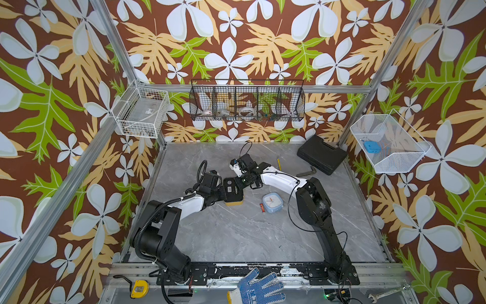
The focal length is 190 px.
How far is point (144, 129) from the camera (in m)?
0.79
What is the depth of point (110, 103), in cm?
76.5
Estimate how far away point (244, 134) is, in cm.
123.2
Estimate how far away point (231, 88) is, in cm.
92.8
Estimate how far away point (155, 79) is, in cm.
92.4
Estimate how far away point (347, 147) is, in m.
1.21
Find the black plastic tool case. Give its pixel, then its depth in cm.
(327, 157), 110.4 cm
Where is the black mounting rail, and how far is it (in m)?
(293, 273), 0.769 m
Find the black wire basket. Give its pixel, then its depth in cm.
(238, 99), 98.4 cm
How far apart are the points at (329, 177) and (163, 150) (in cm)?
106.2
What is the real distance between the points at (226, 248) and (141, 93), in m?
0.86
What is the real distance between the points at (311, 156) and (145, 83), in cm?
98.0
